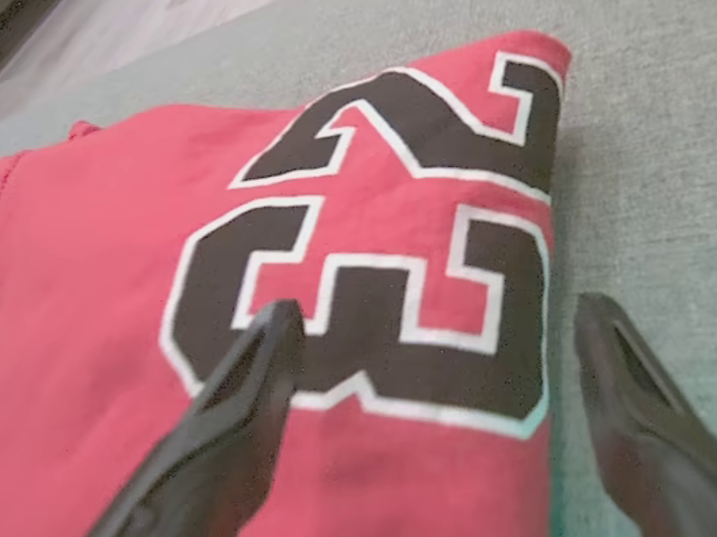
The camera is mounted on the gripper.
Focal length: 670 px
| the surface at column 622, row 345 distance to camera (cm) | 9.1 |
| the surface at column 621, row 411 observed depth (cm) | 8.1 |
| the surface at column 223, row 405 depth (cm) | 8.7 |
